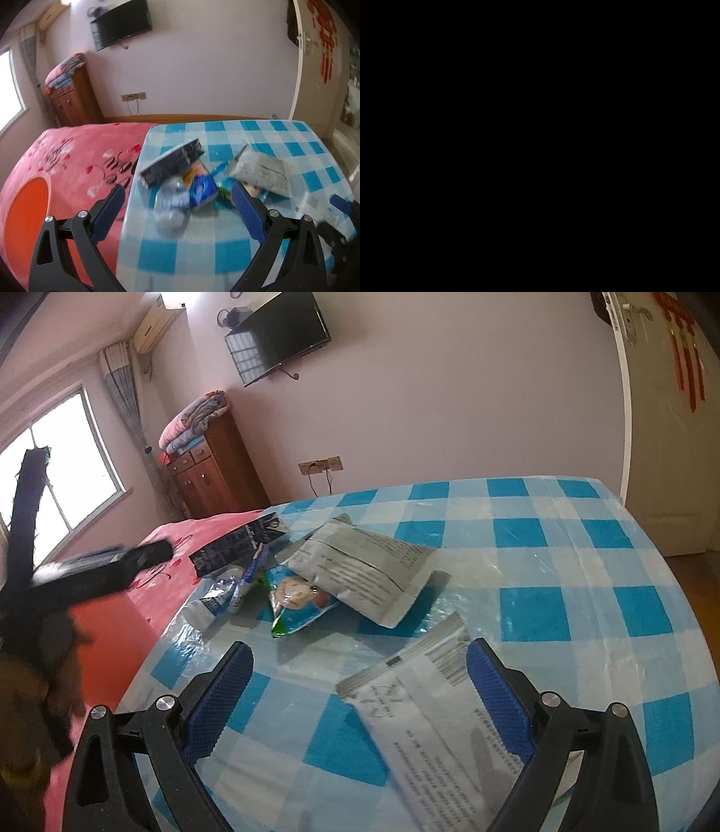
Operator: Which is further into the scene, the blue packet at pixel (202,191) or the wooden cabinet at pixel (72,101)?
A. the wooden cabinet
B. the blue packet
Robot: A. the wooden cabinet
Operator: distance from camera to the surface at (235,108)?
A. 287.8 cm
B. 133.3 cm
Robot: B. 133.3 cm
Operator: Need depth of the black box at pixel (171,161) from the camera.
A. 23.5 cm
B. 33.0 cm
C. 46.4 cm
D. 16.7 cm
Robot: A. 23.5 cm
Operator: Give me the range from the camera to the blue-checked table at pixel (225,252).
A. 28.5 cm
B. 14.8 cm
Robot: B. 14.8 cm
Operator: How far back from the lens is the grey pouch at pixel (258,171)?
A. 19.8 cm
B. 9.7 cm
Robot: A. 19.8 cm
Operator: how far away is the pink bed cover at pixel (79,157) from the camera in this shot
A. 5.0 cm
B. 52.3 cm
C. 10.9 cm
D. 23.9 cm
Robot: B. 52.3 cm
